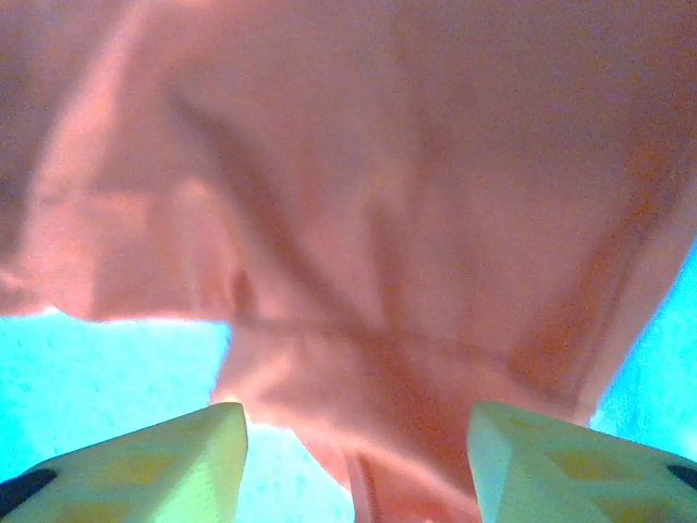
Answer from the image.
Behind point (358,354), at a greater camera distance, sits point (172,384), by six centimetres.
Of the pair point (62,150) and point (426,204), the one farther out is point (62,150).
In camera coordinates, point (291,87) has a depth of twenty centimetres.
The z-distance from the camera to point (125,206) is twenty-six centimetres.
As far as I can tell, point (209,496) is seven centimetres from the camera.
As the crow flies, point (209,496) to point (291,87) is eighteen centimetres.
